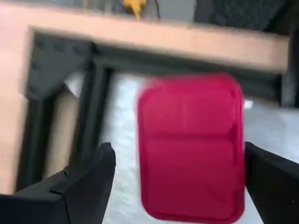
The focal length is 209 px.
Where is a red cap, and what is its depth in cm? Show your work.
Pixel: (192, 148)
Edges: (138, 150), (244, 148)
Size in the image = √((244 - 138)² + (150 - 148)²) = 106 px
Actual size ≈ 4.7 cm
Depth = focal length × actual size / size in the image = 209 × 4.7 / 106 = 9.3 cm
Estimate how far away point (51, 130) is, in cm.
19.6
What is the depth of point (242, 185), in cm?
9.0
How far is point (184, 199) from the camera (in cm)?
9.5
